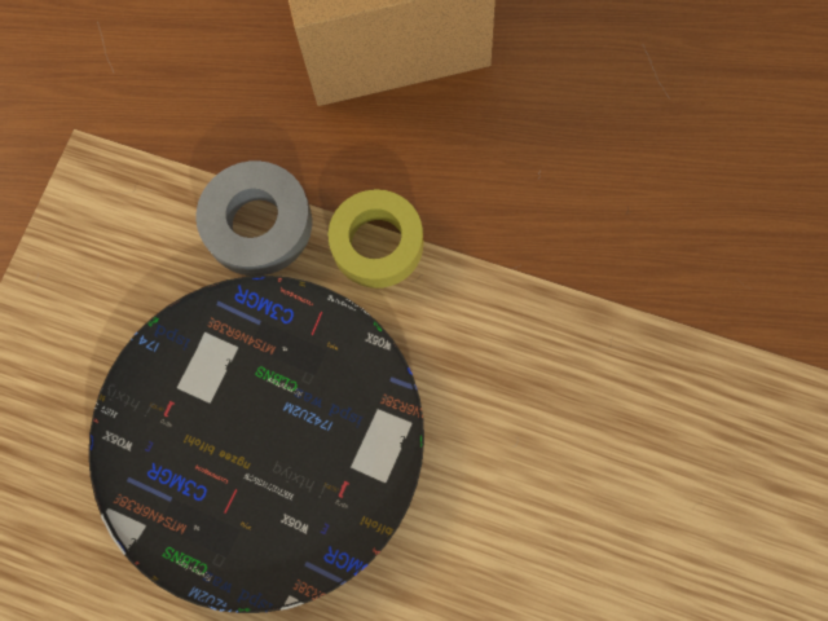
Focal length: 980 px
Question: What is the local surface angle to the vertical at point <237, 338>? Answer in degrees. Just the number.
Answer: 90

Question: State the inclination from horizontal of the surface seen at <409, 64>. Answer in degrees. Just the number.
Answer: 90

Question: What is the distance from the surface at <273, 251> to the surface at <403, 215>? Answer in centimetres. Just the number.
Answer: 8.0

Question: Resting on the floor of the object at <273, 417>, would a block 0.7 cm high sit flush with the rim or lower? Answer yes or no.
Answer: Yes.

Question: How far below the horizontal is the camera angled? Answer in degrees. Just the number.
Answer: 74

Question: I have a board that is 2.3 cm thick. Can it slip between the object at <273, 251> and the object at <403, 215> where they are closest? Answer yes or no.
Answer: No.

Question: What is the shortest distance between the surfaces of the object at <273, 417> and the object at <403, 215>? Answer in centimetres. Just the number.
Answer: 1.4

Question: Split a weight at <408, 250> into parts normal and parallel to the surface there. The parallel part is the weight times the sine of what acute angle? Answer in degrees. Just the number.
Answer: 1

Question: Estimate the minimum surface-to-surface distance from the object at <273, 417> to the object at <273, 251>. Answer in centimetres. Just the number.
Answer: 0.5

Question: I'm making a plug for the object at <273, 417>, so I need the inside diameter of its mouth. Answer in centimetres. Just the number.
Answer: 19.0

